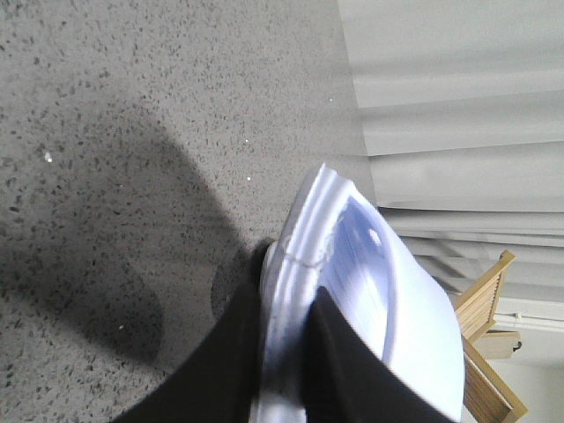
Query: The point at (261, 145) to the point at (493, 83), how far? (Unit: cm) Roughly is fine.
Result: Best guess: 44 centimetres.
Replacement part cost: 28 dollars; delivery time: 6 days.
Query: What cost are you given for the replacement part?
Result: The replacement part costs 28 dollars.
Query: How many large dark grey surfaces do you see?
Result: One
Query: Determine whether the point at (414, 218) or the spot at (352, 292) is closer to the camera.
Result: The spot at (352, 292) is closer.
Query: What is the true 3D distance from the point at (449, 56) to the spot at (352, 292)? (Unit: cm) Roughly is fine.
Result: 55 centimetres
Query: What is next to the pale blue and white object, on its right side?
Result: A light brown wooden structure is next to it on the right.
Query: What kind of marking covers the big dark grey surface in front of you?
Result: Small light speckles
